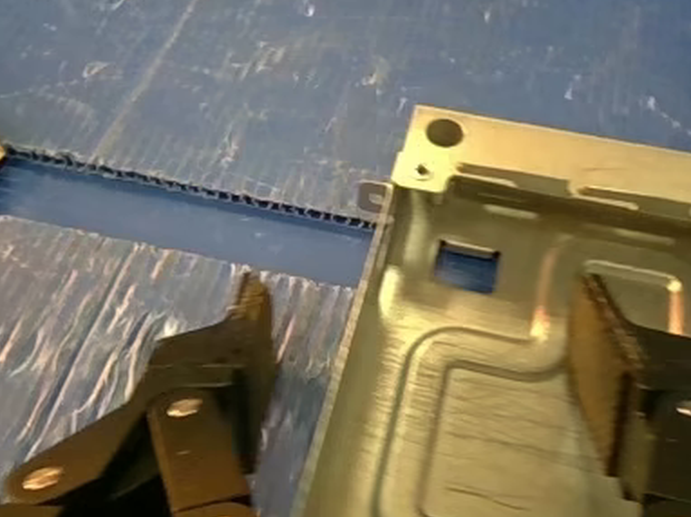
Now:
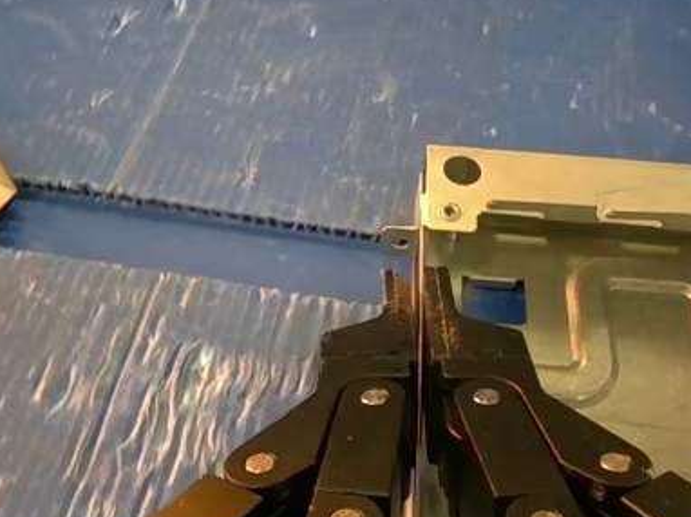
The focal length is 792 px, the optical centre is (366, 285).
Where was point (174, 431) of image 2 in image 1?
hidden
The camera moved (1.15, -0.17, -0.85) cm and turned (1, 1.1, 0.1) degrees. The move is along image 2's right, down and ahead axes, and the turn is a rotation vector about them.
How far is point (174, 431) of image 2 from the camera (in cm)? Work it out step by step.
In image 1: hidden, so can't triangulate
Estimated depth ≈ 18.9 cm
